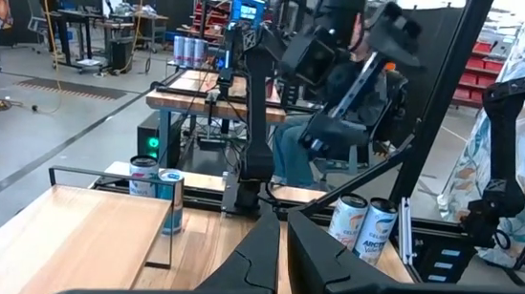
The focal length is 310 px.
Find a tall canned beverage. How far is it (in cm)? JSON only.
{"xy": [380, 219], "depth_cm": 58.3}
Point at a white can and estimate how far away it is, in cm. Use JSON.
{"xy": [188, 41], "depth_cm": 189.8}
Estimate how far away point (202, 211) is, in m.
0.770
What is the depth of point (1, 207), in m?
1.952
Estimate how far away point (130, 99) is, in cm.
427.4
